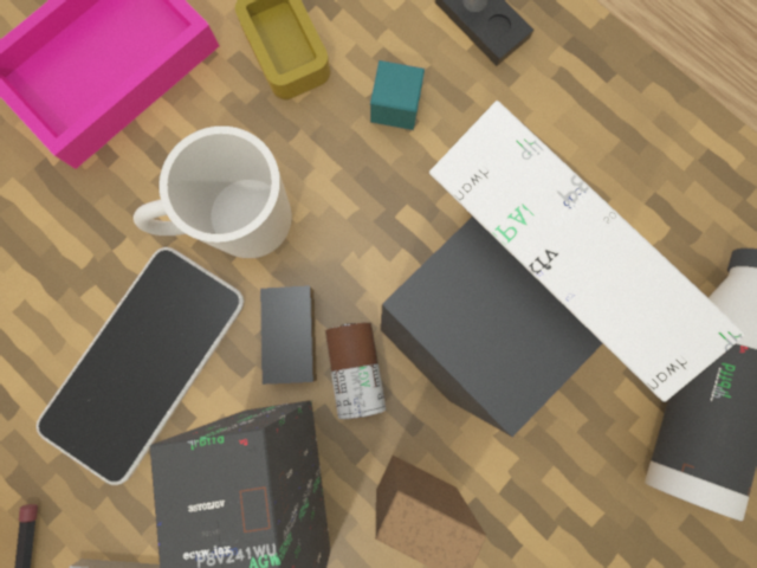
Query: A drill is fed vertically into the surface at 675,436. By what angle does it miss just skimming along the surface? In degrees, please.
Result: 21
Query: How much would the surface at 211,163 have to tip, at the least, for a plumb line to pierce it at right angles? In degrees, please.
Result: 86
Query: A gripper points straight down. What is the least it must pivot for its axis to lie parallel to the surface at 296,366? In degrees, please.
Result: 90
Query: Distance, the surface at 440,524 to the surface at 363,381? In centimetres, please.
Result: 11.0
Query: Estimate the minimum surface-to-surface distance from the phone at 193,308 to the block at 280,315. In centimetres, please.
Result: 1.7
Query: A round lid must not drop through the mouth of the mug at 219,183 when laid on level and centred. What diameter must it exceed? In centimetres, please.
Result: 6.3
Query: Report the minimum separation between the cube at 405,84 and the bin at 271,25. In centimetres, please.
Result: 3.8
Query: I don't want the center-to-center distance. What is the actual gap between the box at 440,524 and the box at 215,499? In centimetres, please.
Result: 3.7
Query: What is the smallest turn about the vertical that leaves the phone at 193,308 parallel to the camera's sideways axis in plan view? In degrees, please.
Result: 58
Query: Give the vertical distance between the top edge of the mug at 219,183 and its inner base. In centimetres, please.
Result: 7.2
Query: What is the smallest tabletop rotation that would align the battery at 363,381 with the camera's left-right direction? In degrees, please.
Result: 80
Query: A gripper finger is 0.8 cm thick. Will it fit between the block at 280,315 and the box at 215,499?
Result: yes
